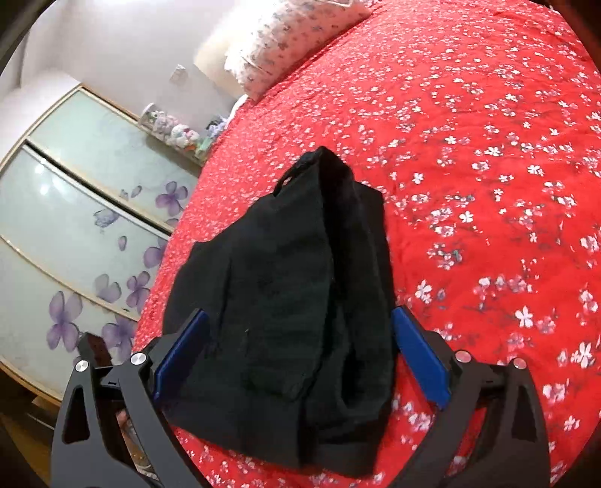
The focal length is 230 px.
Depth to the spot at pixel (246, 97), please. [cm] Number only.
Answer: 133.9
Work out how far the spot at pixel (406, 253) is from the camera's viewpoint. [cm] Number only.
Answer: 13.2
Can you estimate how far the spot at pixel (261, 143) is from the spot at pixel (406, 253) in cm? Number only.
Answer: 49.5
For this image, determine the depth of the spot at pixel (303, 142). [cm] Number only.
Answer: 34.3
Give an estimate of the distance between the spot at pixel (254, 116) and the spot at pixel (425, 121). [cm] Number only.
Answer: 81.4
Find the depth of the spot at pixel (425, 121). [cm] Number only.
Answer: 17.4
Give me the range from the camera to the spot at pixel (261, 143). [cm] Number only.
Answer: 52.8
